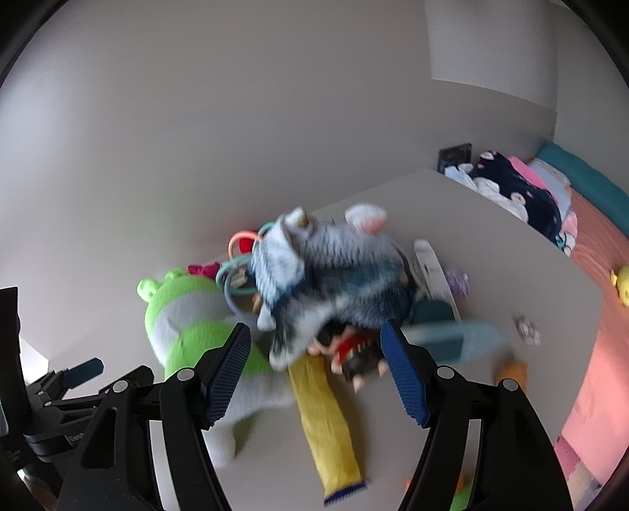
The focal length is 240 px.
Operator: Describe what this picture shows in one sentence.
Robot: A black two-fingered gripper with blue pads is over a light grey surface holding a pile of toys and other items, with folded clothes at the far end and a bed with pink bedding to the right.
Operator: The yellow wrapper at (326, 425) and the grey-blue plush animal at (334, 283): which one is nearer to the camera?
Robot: grey-blue plush animal
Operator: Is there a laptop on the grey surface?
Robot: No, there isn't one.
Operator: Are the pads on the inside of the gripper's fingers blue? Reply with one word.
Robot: Yes
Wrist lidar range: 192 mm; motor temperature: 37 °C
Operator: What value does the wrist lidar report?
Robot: 192 mm
